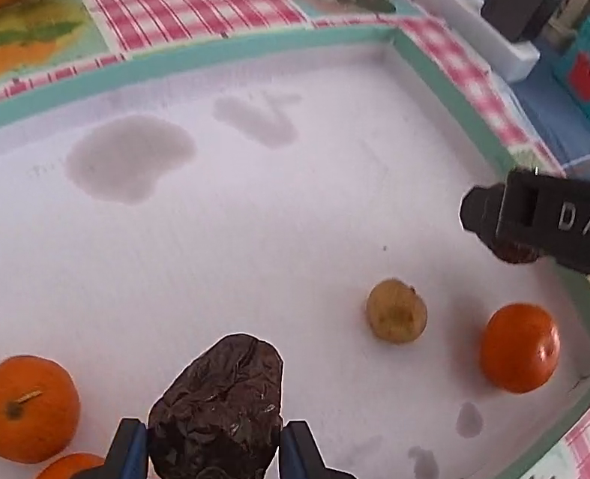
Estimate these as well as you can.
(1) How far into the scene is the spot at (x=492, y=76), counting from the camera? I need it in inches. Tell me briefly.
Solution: The spot at (x=492, y=76) lies at roughly 12.7in from the camera.
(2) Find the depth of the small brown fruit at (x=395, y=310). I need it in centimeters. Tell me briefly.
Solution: The depth of the small brown fruit at (x=395, y=310) is 17.7cm.
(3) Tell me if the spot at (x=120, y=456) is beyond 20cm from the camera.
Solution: no
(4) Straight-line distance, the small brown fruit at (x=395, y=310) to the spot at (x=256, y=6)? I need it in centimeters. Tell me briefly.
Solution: distance from the small brown fruit at (x=395, y=310) to the spot at (x=256, y=6) is roughly 22.5cm
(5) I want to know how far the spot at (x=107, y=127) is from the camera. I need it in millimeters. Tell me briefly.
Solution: The spot at (x=107, y=127) lies at roughly 211mm from the camera.
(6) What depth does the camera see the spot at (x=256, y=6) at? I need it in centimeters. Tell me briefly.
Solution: From where the picture was taken, the spot at (x=256, y=6) is about 28.7cm away.
